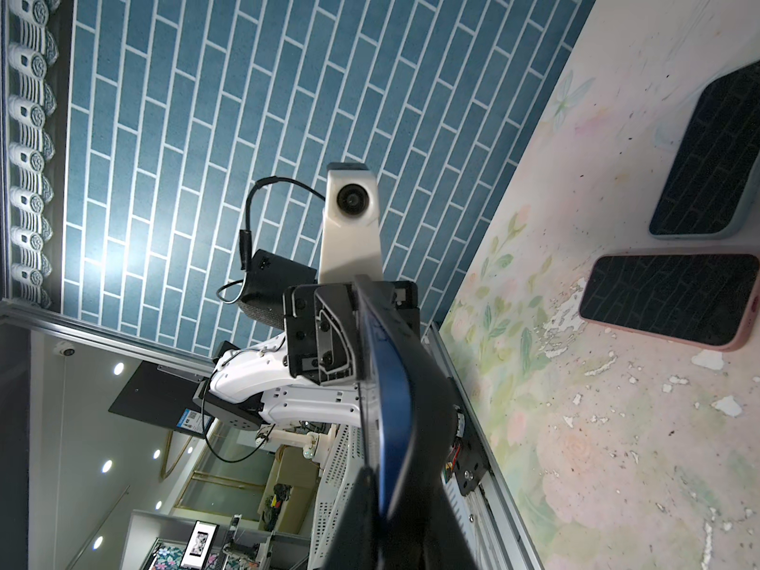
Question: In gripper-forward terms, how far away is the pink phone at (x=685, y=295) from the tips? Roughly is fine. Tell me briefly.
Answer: Around 18 cm forward.

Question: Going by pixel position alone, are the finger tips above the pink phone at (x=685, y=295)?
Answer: No.

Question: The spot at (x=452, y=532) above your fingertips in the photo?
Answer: No.

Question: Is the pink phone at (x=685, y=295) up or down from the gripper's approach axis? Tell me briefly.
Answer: It's down in the gripper's frame.

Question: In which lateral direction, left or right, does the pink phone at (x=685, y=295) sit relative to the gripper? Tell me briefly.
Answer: That's right.

